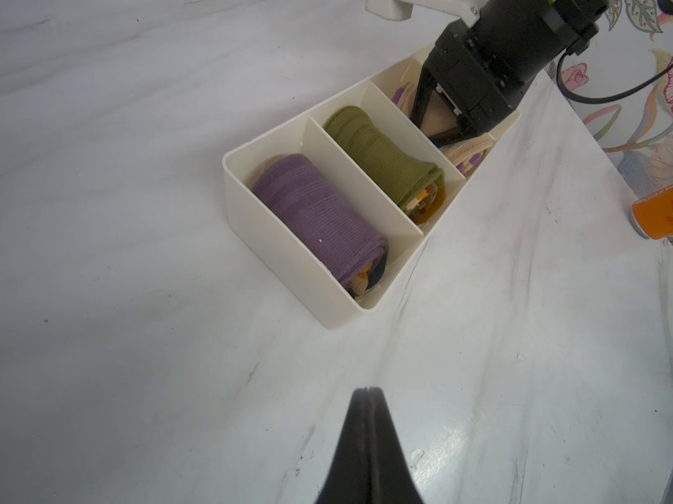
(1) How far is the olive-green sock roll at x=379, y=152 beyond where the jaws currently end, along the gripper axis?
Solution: About 16.7 cm
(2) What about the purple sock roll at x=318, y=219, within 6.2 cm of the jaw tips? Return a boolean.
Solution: False
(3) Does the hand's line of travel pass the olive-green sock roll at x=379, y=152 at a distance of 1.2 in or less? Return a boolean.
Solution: False
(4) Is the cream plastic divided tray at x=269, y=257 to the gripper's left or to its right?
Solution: Left
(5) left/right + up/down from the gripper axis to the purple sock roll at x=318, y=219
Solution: Left: 3.0 cm; up: 2.0 cm
